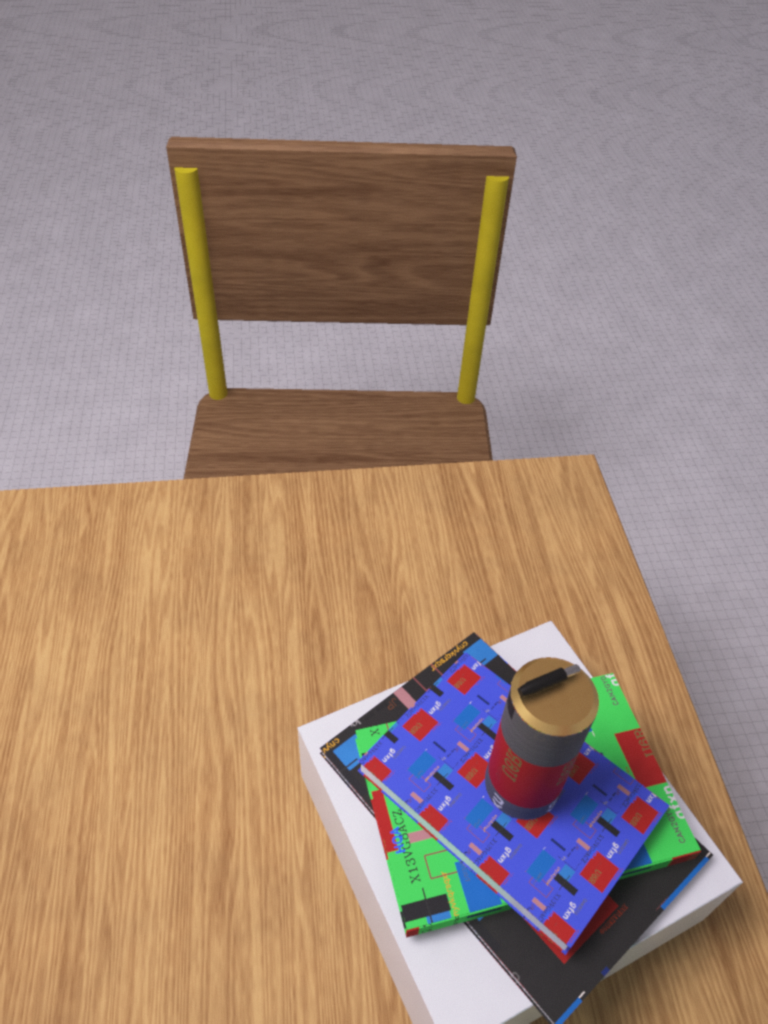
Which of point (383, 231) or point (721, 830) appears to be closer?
point (721, 830)

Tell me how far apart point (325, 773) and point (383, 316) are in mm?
727

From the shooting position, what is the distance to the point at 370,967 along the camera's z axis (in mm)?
654

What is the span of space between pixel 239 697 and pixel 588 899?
1.208 ft

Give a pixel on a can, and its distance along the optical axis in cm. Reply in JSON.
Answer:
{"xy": [539, 740], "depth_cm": 50.7}

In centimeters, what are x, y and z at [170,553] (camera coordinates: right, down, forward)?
(-22.7, 4.4, 91.0)

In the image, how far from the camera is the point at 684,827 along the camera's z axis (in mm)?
615

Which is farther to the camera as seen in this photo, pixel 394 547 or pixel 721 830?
pixel 394 547

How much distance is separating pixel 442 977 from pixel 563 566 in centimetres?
45.6

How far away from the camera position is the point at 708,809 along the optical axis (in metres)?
0.75

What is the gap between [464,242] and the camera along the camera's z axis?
1.12 meters

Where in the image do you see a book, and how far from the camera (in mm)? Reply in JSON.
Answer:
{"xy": [494, 844], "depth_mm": 585}

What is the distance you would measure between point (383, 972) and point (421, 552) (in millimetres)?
411

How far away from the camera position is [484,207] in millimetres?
1077

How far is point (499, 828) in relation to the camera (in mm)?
593

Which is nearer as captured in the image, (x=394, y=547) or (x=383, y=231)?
(x=394, y=547)

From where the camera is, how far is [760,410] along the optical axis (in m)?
2.03

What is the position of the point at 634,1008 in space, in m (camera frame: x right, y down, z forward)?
(0.188, 0.372, 0.642)

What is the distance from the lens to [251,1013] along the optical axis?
631mm
